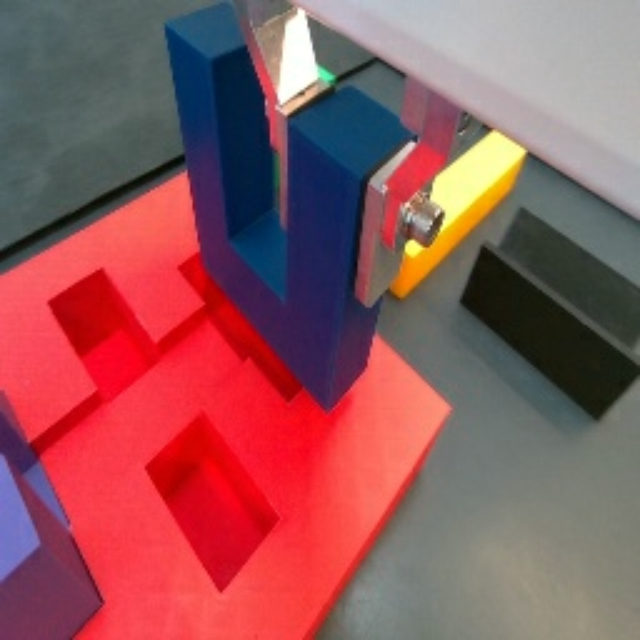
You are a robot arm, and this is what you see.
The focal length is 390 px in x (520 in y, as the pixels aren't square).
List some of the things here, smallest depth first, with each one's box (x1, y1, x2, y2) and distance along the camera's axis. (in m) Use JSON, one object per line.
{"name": "purple block", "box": [0, 455, 102, 640], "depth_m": 0.124}
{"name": "red board with slots", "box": [0, 175, 450, 640], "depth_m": 0.224}
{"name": "yellow block", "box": [390, 130, 525, 298], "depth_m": 0.356}

